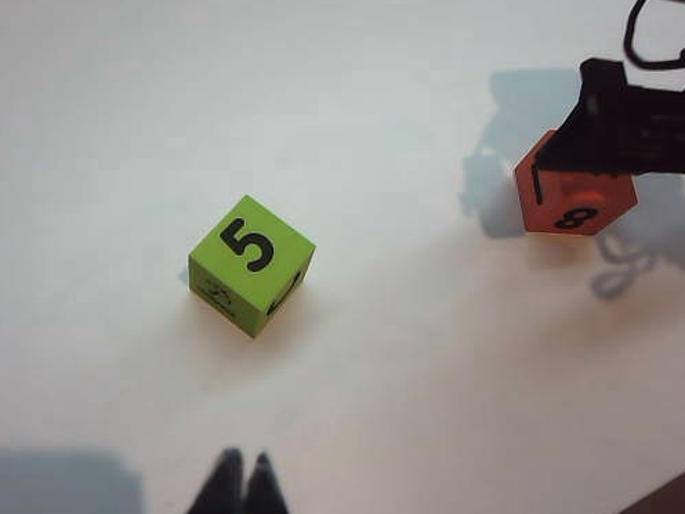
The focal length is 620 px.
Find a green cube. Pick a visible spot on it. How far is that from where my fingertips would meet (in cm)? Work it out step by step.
Where the fingertips would meet: at (247, 478), depth ~ 9.5 cm
Green cube: at (249, 263), depth ~ 34.0 cm
Ahead = object depth - fingertip depth = 34.0 - 9.5 = 24.5 cm
Right of the fingertips ~ -2.3 cm
Down from the fingertips ~ -1.8 cm
Distance = sqrt(ahead**2 + right**2 + down**2) = sqrt(24.5**2 + (-2.3)**2 + (-1.8)**2) = 24.7 cm
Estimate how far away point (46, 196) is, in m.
0.396
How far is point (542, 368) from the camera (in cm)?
39.7
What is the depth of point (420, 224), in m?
0.429
